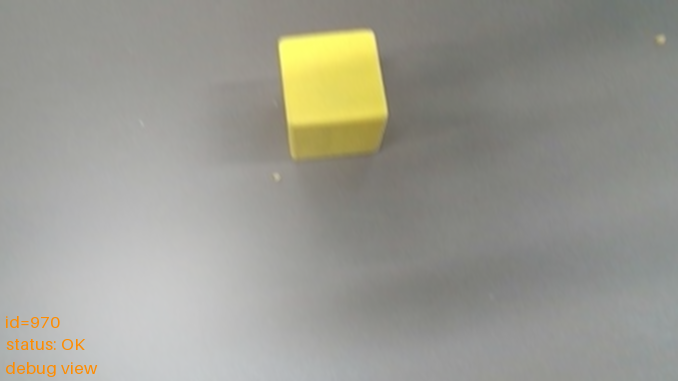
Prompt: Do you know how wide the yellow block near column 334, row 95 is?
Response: Close to 50 millimeters.

